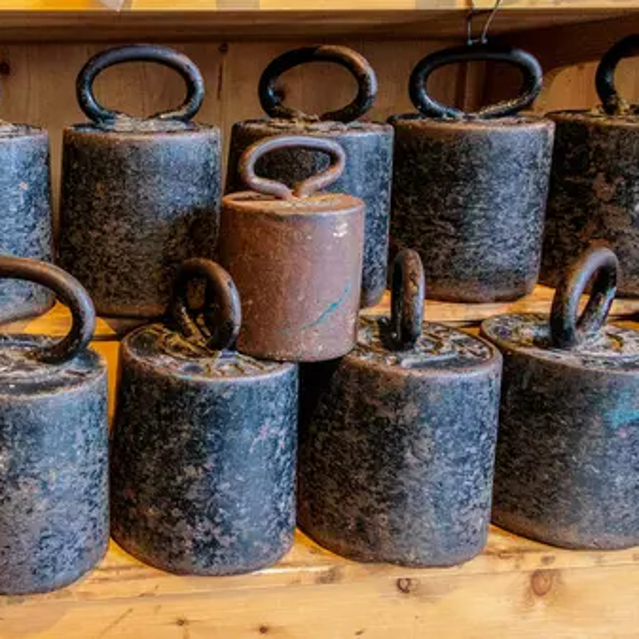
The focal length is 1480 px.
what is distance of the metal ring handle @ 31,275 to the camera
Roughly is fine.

About 1053 mm.

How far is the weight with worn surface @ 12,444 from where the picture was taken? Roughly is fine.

About 1041 mm.

